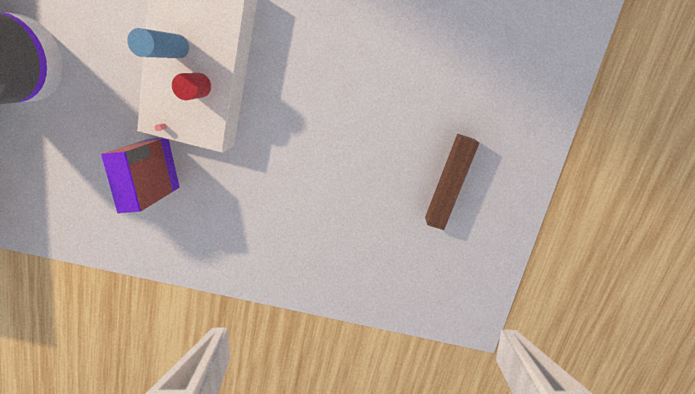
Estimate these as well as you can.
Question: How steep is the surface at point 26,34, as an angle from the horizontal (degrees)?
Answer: 90

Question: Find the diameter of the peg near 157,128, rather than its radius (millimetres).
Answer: 4

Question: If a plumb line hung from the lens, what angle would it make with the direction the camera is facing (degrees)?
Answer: 18

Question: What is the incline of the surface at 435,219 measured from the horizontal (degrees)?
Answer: 1

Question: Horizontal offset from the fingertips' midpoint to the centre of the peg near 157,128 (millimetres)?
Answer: 144

